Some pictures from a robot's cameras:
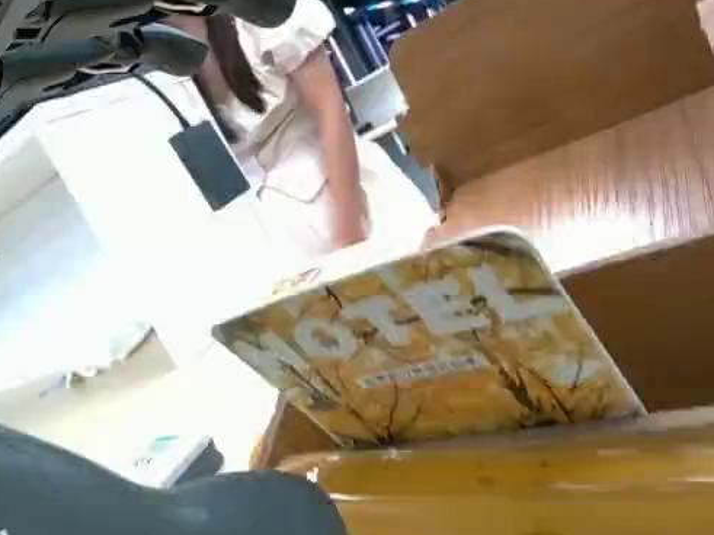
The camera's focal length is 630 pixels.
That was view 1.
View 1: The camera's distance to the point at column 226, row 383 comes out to 428 millimetres.
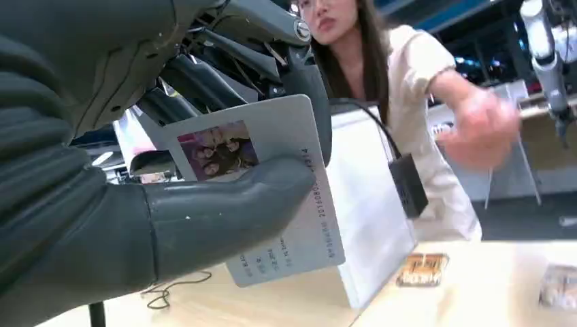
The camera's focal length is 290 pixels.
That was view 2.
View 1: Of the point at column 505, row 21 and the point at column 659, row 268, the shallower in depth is the point at column 659, row 268.
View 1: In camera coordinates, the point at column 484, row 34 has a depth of 223 millimetres.
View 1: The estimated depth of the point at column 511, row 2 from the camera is 216 millimetres.
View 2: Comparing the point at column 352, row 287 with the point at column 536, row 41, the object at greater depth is the point at column 536, row 41.
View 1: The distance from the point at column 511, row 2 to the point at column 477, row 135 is 48 millimetres.
